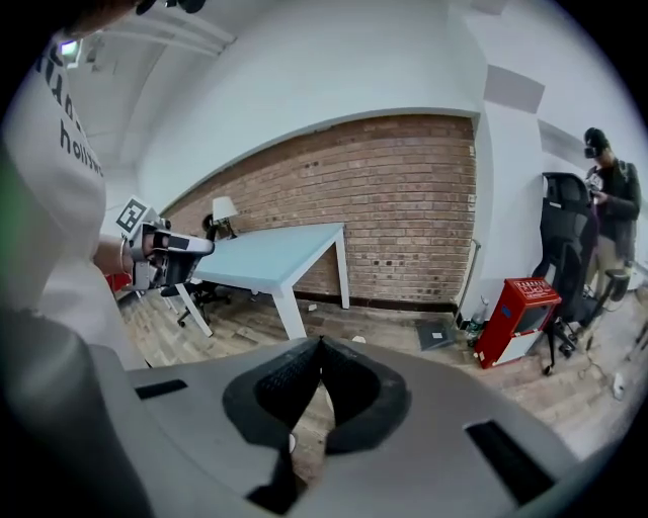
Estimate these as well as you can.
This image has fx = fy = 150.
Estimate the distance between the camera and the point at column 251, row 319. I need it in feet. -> approximately 4.5 feet
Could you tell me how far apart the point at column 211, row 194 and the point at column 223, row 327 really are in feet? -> approximately 4.8 feet
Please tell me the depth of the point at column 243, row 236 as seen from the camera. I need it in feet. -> approximately 4.1 feet
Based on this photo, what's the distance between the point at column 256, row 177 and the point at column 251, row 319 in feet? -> approximately 4.3 feet
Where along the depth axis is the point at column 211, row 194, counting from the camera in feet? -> approximately 4.8 feet
